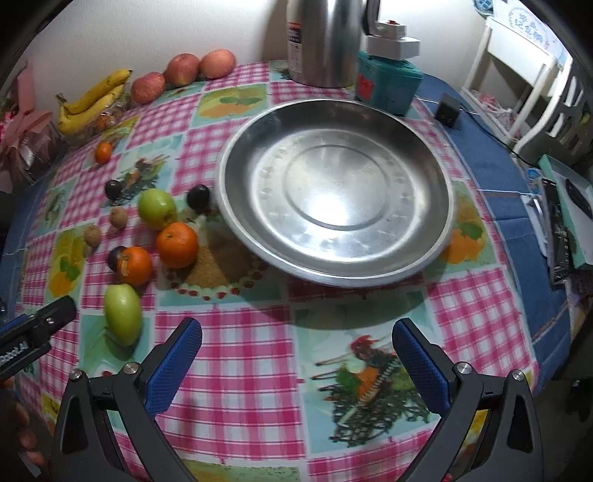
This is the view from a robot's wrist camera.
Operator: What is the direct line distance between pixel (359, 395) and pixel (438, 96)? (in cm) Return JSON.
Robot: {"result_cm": 55}
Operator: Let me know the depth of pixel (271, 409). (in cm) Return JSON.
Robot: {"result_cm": 14}
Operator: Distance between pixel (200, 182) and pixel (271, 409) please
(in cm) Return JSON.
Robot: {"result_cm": 23}
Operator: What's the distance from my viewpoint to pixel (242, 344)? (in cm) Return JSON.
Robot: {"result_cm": 16}
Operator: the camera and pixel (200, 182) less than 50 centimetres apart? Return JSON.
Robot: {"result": true}
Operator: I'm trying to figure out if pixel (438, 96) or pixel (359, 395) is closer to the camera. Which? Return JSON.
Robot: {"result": "pixel (359, 395)"}
